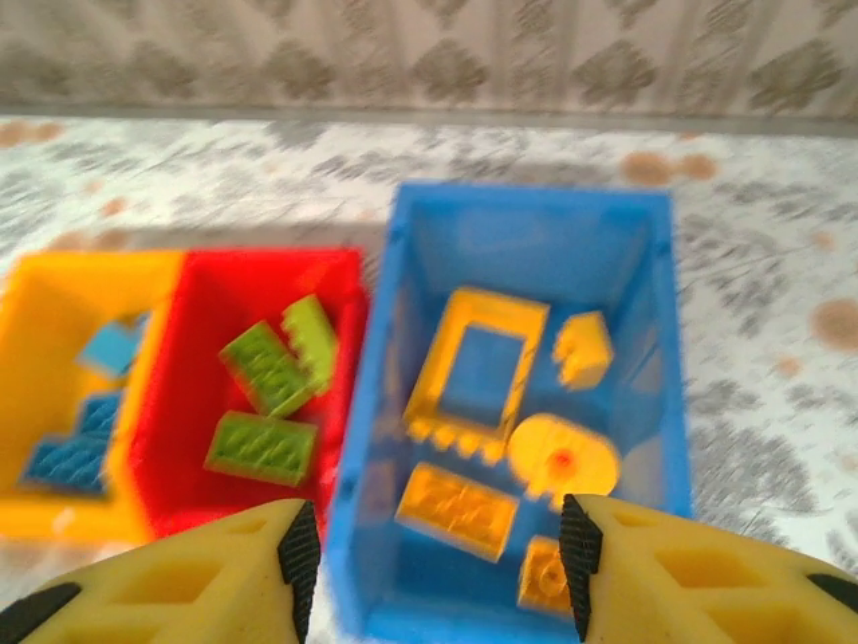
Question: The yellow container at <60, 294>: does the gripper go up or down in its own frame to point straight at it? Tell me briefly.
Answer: Shift down.

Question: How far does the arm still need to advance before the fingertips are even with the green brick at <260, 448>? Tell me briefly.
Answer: About 20.1 cm, forward only.

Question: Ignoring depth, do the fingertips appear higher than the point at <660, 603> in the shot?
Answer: Yes.

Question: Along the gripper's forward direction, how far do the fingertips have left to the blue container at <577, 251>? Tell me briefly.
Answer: Around 23.8 cm to go.

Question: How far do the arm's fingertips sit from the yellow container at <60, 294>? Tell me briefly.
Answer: Something like 38.7 cm.

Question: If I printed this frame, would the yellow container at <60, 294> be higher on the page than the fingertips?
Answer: Yes.

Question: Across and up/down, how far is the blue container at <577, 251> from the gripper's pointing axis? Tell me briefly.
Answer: Go 8.9 cm right and 2.5 cm down.

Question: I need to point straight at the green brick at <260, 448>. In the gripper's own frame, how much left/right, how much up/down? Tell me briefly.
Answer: Go 11.0 cm left and 14.4 cm down.

